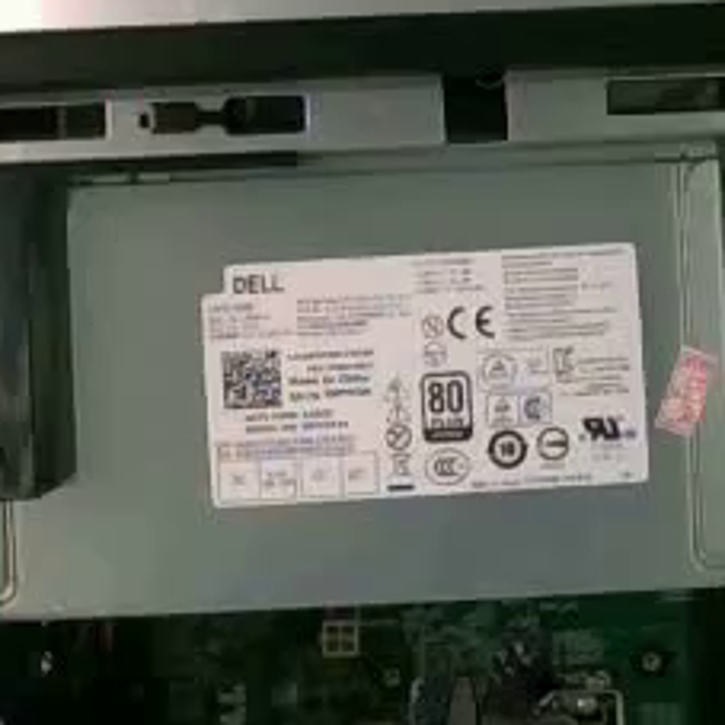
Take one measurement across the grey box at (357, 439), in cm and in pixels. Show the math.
Real size ≈ 7.6 cm
Edges: (346, 169), (365, 603)
Size in the image = √((365 - 346)² + (603 - 169)²) = 434 px
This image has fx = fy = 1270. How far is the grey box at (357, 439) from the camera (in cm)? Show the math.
Distance = focal length × real size / size in the image = 1270 × 7.6 / 434 = 22.2 cm
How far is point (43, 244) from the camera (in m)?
0.219
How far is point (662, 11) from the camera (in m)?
0.214
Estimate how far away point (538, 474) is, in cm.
22.3
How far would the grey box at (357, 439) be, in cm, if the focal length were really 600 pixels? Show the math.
Distance = focal length × real size / size in the image = 600 × 7.6 / 434 = 10.5 cm
